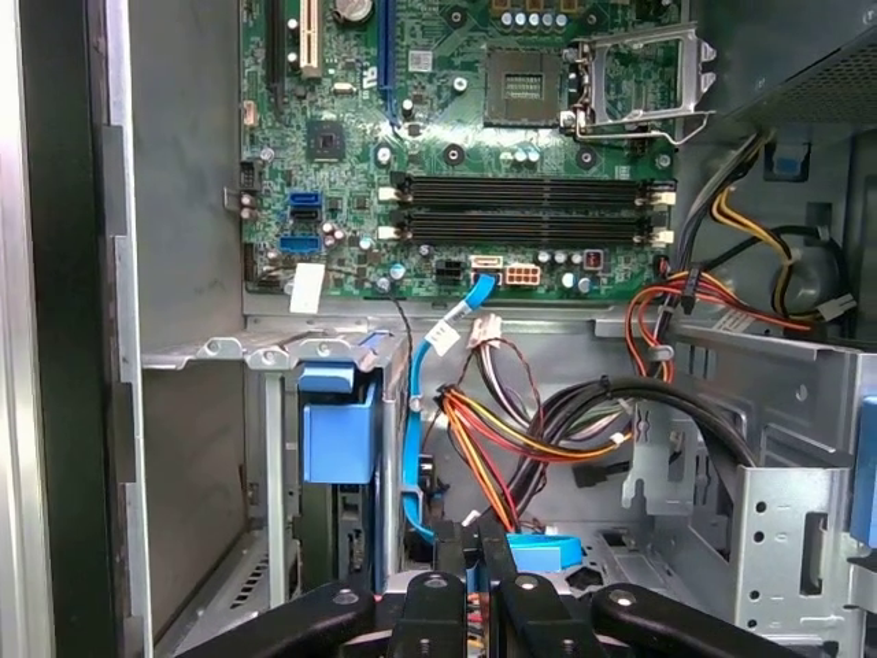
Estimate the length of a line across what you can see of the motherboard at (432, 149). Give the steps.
True span ~ 24.6 cm
Opposite edges: (242, 148), (673, 152)
Apparent span = sqrt((673 - 242)**2 + (152 - 148)**2) = 431 px
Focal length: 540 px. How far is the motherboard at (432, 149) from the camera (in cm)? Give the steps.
Depth = focal length * true span / apparent span = 540 * 24.6 / 431 = 30.8 cm
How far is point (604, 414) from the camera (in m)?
0.31
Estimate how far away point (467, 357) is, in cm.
32.6
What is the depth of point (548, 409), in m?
0.29
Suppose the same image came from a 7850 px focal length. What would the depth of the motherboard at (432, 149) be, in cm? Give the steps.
Depth = focal length * true span / apparent span = 7850 * 24.6 / 431 = 448.1 cm
